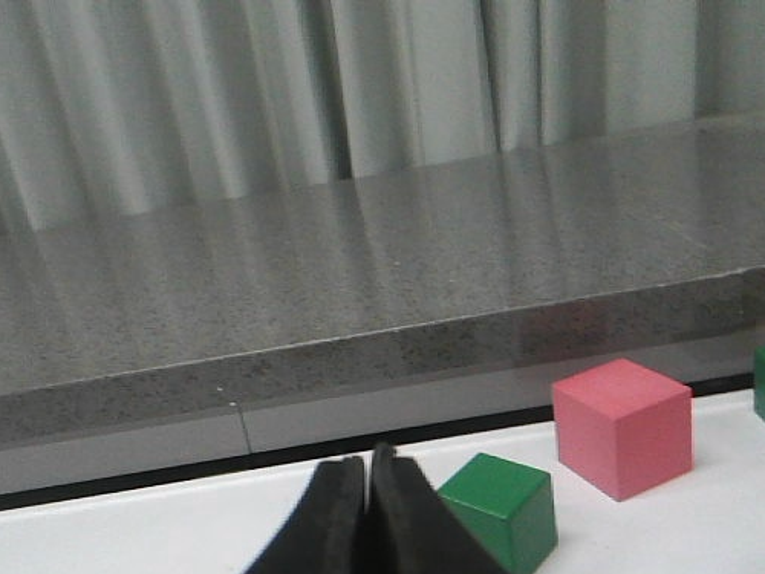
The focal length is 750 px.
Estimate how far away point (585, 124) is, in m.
1.188
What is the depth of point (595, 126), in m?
1.206
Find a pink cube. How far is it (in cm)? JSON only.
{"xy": [620, 412], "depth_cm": 45.7}
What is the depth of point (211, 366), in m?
0.544
